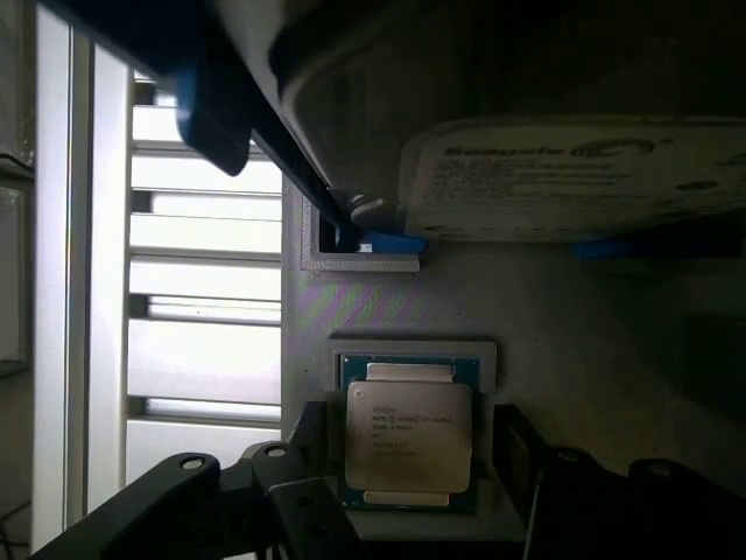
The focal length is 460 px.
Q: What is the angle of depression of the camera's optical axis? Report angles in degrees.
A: 85
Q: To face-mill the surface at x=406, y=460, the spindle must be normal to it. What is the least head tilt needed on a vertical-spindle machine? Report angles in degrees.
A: 3
